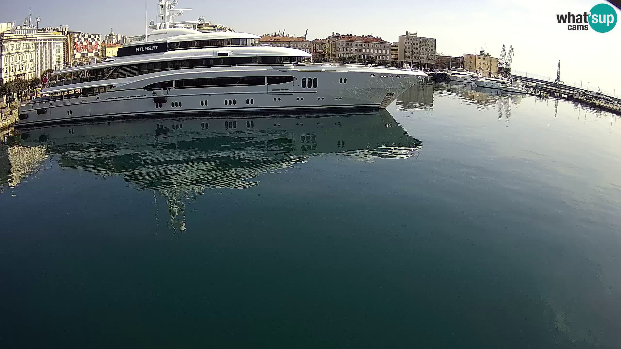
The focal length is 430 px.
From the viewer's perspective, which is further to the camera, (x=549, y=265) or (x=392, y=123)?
(x=392, y=123)

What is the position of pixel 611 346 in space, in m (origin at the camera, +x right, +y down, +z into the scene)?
(4.79, 2.73, 6.85)

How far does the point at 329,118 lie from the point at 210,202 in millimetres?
14936

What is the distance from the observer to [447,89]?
187 ft

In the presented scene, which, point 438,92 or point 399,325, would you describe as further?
point 438,92

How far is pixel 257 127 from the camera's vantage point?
945 inches

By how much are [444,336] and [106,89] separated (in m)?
25.7

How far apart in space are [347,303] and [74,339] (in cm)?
447

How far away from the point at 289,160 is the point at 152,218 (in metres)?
7.02

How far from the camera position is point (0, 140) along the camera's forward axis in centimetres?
2250

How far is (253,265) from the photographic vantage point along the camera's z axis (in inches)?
354

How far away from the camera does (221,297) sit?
7.87m

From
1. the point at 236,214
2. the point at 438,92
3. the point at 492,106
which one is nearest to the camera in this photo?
the point at 236,214

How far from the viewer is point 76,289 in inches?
321

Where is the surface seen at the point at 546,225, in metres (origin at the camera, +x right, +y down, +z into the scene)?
(6.36, 1.38, 11.61)

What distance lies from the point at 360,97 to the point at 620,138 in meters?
16.1

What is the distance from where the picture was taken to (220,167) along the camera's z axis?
1650 cm

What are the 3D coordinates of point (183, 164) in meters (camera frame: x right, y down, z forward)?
(-5.01, -0.40, 16.95)

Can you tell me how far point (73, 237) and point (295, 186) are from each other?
6.53m

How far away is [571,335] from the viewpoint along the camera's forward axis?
7074mm

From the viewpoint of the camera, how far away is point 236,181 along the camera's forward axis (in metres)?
14.7

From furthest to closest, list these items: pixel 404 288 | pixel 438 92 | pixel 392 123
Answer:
pixel 438 92
pixel 392 123
pixel 404 288
